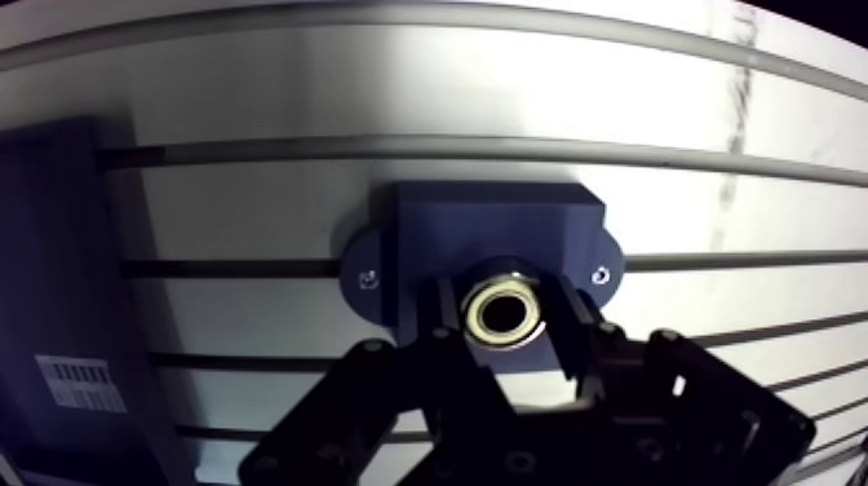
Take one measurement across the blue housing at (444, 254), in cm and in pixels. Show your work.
Physical size ≈ 10.1 cm
Endpoints: (341, 274), (602, 225)
Size in the image = √((602 − 341)² + (274 − 225)²) = 266 px
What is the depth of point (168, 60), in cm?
15.8
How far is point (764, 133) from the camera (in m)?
0.186
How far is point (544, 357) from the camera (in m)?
0.196
